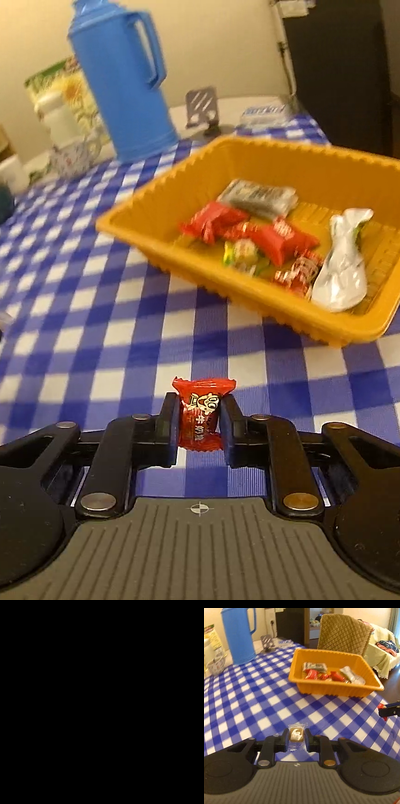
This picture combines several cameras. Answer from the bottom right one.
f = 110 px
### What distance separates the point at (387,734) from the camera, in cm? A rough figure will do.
roughly 24 cm

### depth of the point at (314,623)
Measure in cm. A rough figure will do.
roughly 256 cm

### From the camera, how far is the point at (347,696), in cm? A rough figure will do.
roughly 32 cm

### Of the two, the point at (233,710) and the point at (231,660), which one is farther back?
the point at (231,660)

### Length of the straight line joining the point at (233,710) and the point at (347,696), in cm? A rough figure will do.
roughly 34 cm

